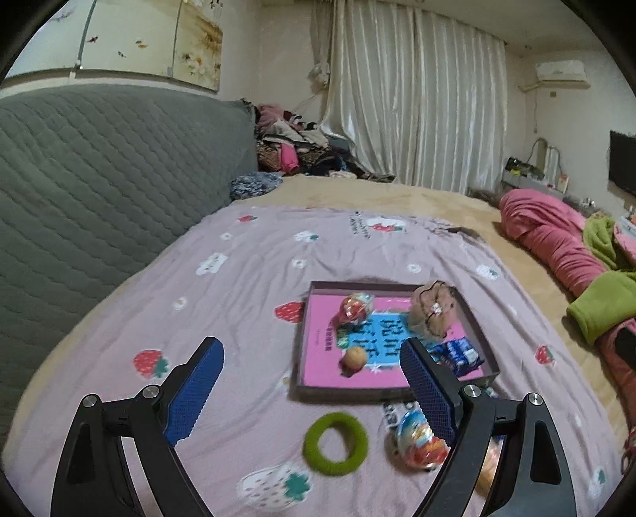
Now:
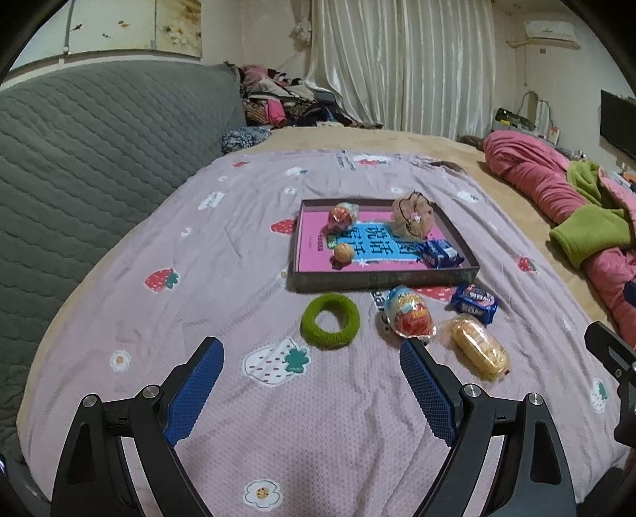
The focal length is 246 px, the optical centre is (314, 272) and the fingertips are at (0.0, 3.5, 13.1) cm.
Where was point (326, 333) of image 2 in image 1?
[330, 459]
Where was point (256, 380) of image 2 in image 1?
[252, 505]
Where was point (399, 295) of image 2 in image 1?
[414, 425]
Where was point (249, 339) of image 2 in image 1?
[246, 458]
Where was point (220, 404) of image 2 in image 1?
out of view
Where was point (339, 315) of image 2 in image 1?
[345, 436]
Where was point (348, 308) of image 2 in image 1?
[356, 431]
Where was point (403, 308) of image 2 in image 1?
[417, 441]
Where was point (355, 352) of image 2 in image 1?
[360, 480]
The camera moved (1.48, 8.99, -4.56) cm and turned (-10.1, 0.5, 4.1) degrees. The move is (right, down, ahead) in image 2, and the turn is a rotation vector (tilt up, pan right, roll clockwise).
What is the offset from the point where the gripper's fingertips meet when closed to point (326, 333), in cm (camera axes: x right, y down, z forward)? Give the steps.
Match in image 1: (330, 459)
Lens distortion: too large to triangulate
Estimated depth ≈ 27.8 cm
Right of the camera = (x - centre x) × depth / focal length = (326 - 314) × 27.8 / 246 = 1.4 cm
Down from the camera = (y - centre y) × depth / focal length = (333 - 272) × 27.8 / 246 = 6.9 cm
From the fingertips = (right, down, depth) - fingertips = (1.4, 6.9, 27.8) - (0.0, 3.5, 13.1) = (1.4, 3.4, 14.7) cm
Is that point where the fingertips would close? no
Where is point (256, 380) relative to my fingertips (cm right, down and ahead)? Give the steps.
Match in image 1: (252, 505)
Lens distortion: too large to triangulate
Estimated depth ≈ 24.4 cm
Right of the camera ≈ -6.3 cm
Down from the camera ≈ 11.7 cm
From the fingertips = (right, down, depth) - fingertips = (-6.3, 11.7, 24.4) - (0.0, 3.5, 13.1) = (-6.3, 8.2, 11.3) cm
Is that point where the fingertips would close? no
